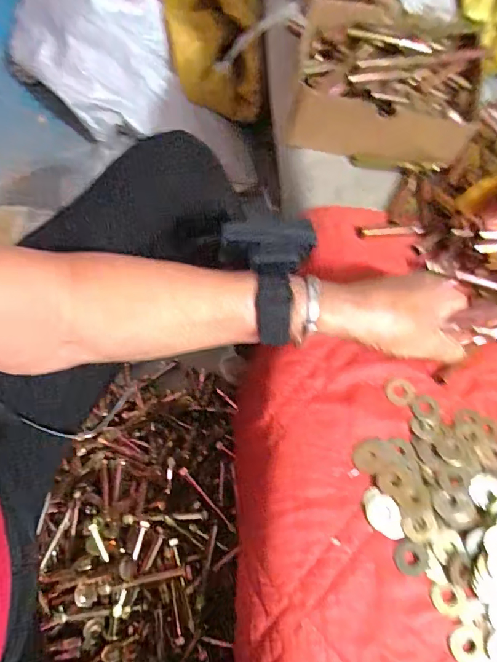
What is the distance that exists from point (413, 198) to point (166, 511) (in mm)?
473

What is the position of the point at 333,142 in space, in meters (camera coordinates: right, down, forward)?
(0.094, -0.205, 0.484)

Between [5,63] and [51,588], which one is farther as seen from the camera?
[5,63]

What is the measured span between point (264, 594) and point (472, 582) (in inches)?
5.89

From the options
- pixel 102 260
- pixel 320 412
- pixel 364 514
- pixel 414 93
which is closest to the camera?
pixel 102 260

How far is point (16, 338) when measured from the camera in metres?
0.259

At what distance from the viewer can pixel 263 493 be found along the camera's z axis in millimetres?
328

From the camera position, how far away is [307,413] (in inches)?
13.76

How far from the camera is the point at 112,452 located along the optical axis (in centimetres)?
62.8

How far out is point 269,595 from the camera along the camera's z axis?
300mm

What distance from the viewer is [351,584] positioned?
29.7cm

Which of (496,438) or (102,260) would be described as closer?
(102,260)

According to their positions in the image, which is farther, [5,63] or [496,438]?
[5,63]

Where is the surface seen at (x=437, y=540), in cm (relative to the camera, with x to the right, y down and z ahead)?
(14.0, 15.6, 30.5)

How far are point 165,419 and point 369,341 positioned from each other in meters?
0.446

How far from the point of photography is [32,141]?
1096 mm

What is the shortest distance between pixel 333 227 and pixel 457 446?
0.752 feet

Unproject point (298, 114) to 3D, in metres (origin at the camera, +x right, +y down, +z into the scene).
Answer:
(0.055, -0.235, 0.483)

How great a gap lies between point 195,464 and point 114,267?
0.397 m

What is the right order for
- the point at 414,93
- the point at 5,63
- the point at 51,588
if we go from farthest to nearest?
the point at 5,63
the point at 51,588
the point at 414,93

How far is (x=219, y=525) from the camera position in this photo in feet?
1.751

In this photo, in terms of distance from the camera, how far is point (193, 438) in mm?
659

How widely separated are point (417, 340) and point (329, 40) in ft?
1.201
